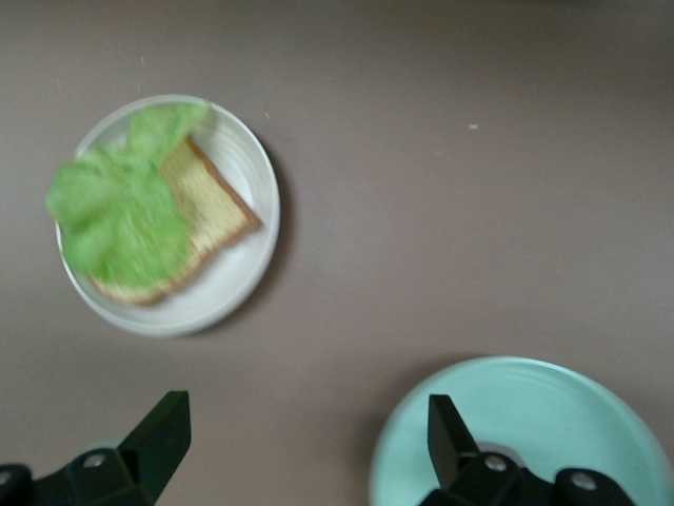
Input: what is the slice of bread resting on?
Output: the bread is on the white plate, partly covered by the lettuce.
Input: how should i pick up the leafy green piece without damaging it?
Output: pinch it gently near a thicker part and lift slowly so it doesn't tear.
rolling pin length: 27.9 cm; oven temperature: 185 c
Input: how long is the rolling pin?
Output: the rolling pin is 27.9 cm long.
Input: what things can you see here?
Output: there's a white plate, a slice of bread, some lettuce, a mint green plate and the black gripper fingers.
Input: What's the camera depth reading for the mint green plate near x=547, y=422? Roughly is fine.
Output: approx. 302 mm
